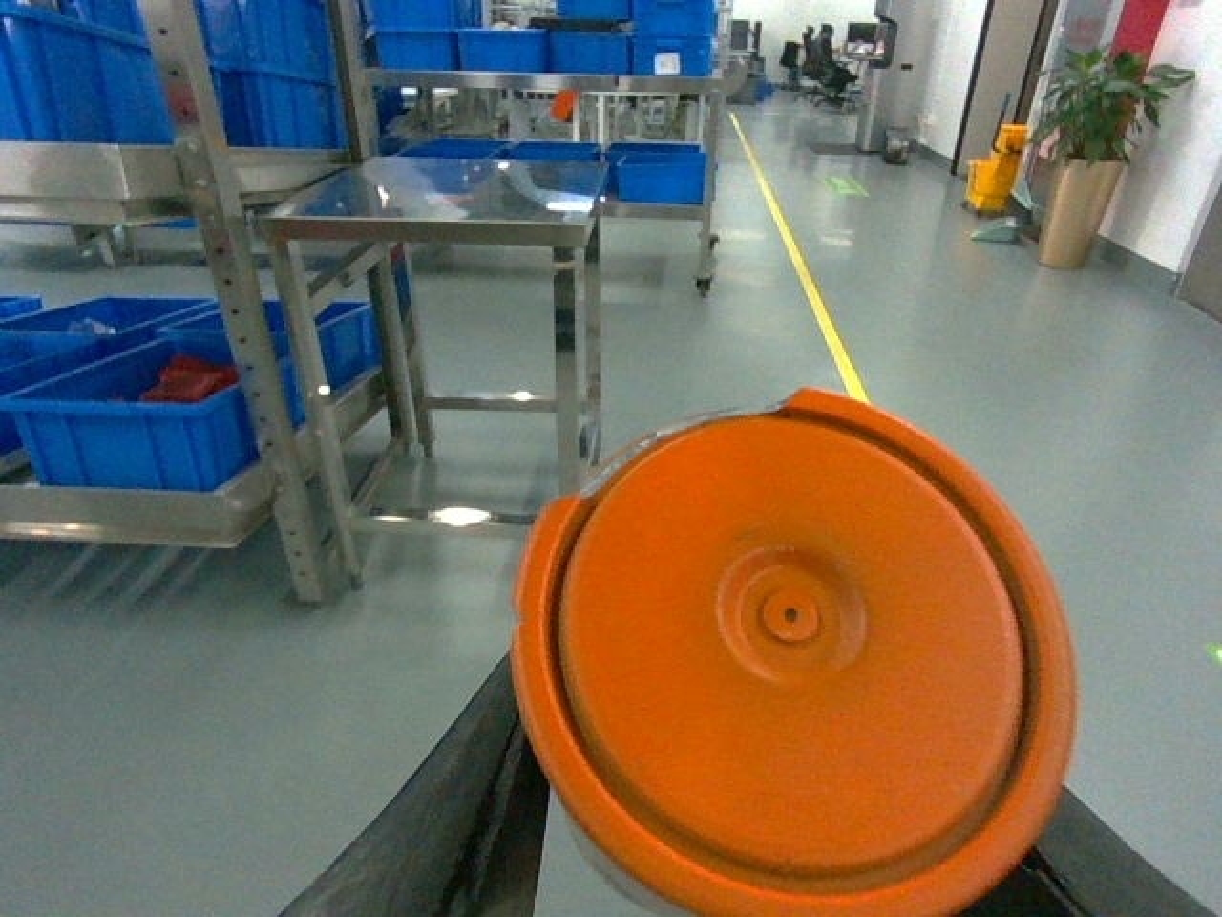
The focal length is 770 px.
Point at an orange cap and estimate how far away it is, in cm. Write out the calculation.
Position in the image: (795, 660)
Opposite edges: (512, 653), (1070, 653)
Size in the image = 1070 - 512 = 558 px
Real size ~ 4.9 cm
Depth = focal length * real size / size in the image = 770 * 4.9 / 558 = 6.8 cm
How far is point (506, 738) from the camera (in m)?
0.070
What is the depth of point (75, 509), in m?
1.295
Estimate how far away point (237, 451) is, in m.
1.353
